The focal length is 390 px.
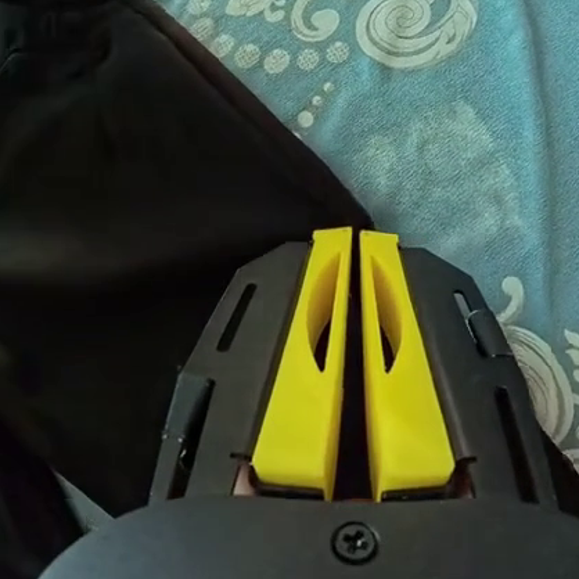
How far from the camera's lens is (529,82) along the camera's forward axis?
0.634ft

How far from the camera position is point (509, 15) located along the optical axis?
0.19 m

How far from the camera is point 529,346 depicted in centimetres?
20.3

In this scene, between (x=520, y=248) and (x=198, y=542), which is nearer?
(x=198, y=542)

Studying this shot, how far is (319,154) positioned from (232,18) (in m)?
0.12

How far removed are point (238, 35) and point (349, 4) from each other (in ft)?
0.26

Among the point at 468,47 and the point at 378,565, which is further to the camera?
the point at 468,47

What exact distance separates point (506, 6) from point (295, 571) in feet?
1.01

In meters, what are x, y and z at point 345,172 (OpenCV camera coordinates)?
(0.032, -0.069, 0.221)

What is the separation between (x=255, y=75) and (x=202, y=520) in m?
0.25

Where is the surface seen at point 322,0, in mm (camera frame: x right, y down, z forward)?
(15, -196, 219)

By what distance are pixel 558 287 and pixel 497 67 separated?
147 mm

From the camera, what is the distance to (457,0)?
0.20 metres

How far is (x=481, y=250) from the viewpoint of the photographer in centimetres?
20.7

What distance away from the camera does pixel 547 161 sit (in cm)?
19.5

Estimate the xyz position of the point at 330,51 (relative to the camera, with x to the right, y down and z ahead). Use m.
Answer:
(0.022, -0.152, 0.219)

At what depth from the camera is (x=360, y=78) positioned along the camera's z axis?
217 millimetres

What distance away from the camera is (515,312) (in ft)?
0.67

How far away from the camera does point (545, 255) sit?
0.652 feet

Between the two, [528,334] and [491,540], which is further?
[528,334]

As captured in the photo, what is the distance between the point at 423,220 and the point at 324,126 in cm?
8.3
